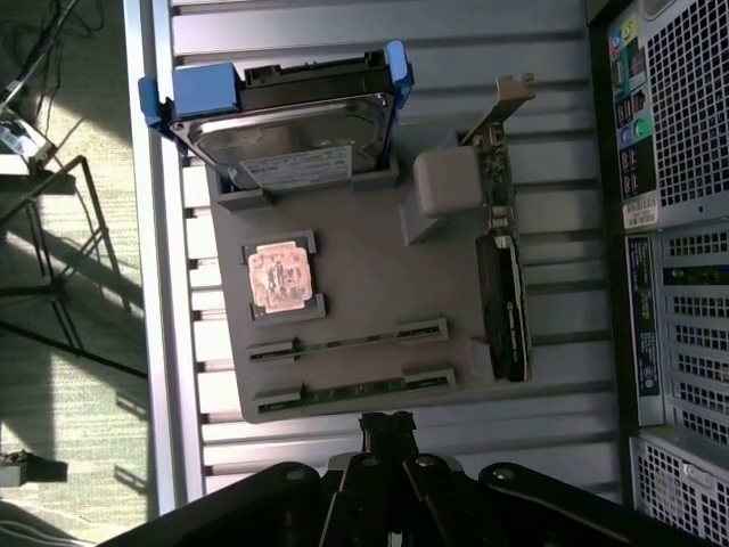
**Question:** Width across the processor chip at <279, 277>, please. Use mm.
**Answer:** 44

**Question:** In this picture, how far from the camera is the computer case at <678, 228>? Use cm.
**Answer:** 29.3

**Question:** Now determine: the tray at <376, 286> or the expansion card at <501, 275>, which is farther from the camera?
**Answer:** tray

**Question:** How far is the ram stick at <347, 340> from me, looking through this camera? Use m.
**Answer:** 0.335

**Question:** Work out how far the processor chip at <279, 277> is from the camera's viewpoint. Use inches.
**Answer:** 12.8

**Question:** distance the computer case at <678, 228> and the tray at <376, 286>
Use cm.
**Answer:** 20.7

